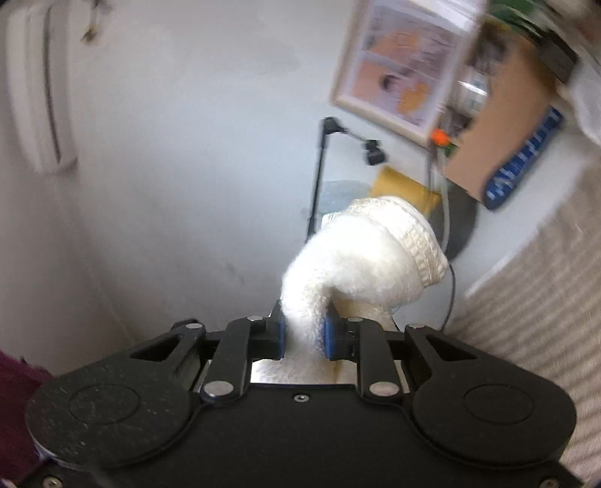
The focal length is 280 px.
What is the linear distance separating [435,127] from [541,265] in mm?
340

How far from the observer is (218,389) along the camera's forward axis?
56 mm

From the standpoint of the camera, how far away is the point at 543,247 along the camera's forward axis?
0.754ft

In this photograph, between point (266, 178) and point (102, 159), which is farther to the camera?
point (102, 159)

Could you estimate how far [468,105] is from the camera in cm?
35.4

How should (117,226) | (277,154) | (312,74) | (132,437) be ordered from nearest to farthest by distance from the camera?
(132,437) → (312,74) → (277,154) → (117,226)

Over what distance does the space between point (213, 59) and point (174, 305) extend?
128.5 centimetres

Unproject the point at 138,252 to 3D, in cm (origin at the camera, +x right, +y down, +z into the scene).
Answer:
(-80.1, 3.2, 121.1)

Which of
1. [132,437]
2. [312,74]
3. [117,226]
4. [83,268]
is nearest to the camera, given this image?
[132,437]

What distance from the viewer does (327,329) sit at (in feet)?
0.342

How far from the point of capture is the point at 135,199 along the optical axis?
3.188 feet

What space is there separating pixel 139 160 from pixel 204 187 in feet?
0.945

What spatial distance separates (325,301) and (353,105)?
517 mm

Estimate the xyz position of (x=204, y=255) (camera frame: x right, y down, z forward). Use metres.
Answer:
(-0.381, 0.038, 1.046)

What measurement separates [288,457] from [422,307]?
1.604 ft

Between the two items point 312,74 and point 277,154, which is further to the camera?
point 277,154

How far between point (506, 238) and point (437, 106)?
0.916 ft

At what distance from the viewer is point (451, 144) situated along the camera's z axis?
0.378 m

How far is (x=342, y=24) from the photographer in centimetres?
42.8

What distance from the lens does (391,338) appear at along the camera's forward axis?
0.288 feet

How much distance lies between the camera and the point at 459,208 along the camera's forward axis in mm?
431

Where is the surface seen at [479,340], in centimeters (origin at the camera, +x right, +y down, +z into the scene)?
(21.7, 11.7, 28.0)

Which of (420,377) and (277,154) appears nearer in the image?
(420,377)
